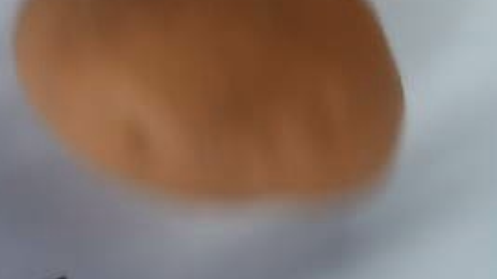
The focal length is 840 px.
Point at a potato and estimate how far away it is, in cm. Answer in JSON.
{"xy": [209, 63], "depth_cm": 16.8}
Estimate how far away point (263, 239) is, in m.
0.229
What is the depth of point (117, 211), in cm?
22.2
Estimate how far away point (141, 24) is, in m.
0.169
